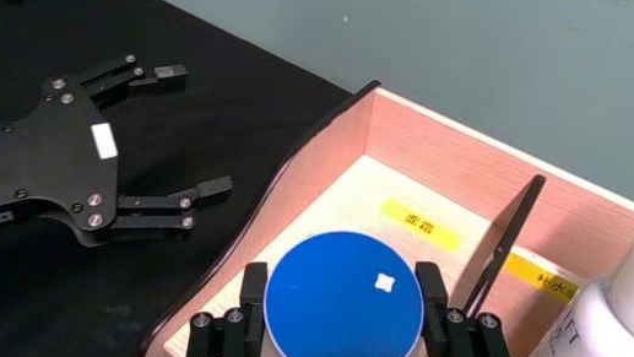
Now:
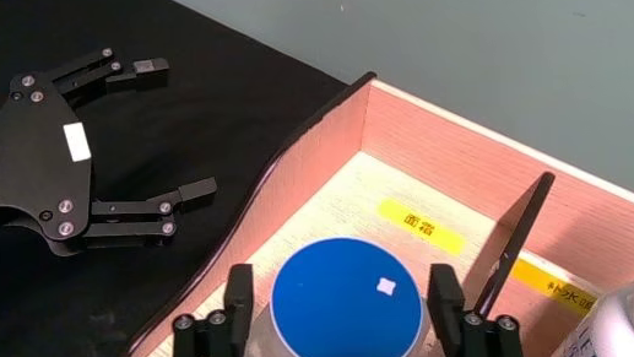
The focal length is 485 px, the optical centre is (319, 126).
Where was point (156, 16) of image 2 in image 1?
[164, 24]
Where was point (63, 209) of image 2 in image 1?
[92, 202]
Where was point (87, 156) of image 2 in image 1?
[114, 154]
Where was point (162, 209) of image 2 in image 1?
[182, 204]
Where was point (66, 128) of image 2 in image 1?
[94, 128]
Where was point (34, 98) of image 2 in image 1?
[65, 100]
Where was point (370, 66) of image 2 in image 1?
[372, 75]
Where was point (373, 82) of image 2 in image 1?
[377, 90]
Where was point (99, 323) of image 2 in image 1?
[115, 314]
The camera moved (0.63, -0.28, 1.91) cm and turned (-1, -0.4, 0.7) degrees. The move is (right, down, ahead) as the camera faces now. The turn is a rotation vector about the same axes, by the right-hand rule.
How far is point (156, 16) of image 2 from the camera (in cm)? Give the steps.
In image 1: (164, 24)
Lens distortion: small
Without the rotation = (164, 24) rotated by (1, 0.4, -0.7) degrees = (166, 17)
Parallax in x = 166 − 156 = 10 px
Pixels from centre = 166 − 319 = -153 px
Depth = (focal length × move right − pixels from centre × move ahead) ÷ parallax = (485 × 0.63 − (-153) × 1.91) ÷ 10 = (305.55 − (-292.23)) ÷ 10 = 597.78 ÷ 10 = 59.8 cm
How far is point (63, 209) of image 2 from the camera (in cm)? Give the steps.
In image 1: (92, 202)
Lens distortion: small
Without the rotation = (92, 202) rotated by (1, 0.4, -0.7) degrees = (98, 196)
Parallax in x = 98 − 63 = 35 px
Pixels from centre = 98 − 319 = -221 px
Depth = (focal length × move right − pixels from centre × move ahead) ÷ parallax = (485 × 0.63 − (-221) × 1.91) ÷ 35 = (305.55 − (-422.11)) ÷ 35 = 727.66 ÷ 35 = 20.8 cm
